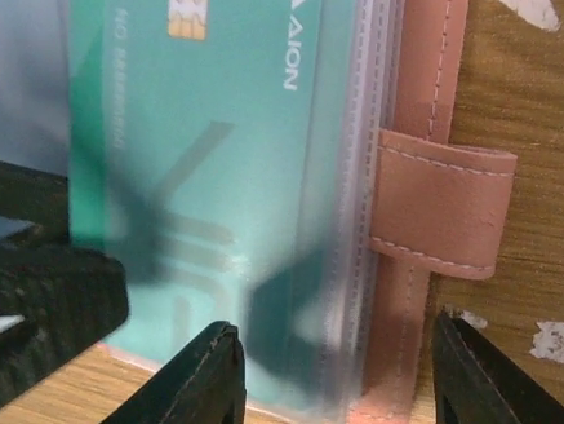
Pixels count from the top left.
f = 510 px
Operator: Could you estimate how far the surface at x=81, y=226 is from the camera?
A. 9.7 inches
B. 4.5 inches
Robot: B
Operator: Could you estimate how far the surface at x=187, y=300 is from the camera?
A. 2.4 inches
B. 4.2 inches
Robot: B
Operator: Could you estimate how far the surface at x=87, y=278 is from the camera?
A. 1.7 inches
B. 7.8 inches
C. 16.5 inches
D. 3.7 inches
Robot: D
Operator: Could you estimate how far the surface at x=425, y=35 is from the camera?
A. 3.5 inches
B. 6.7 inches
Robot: A
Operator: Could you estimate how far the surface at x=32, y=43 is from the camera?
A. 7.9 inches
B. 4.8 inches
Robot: B
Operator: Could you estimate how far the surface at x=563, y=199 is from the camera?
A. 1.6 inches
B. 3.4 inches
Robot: B
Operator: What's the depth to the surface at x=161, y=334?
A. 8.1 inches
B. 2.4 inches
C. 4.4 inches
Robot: C
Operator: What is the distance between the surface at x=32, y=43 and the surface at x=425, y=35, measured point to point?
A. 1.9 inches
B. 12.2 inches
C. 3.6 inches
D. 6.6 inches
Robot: C
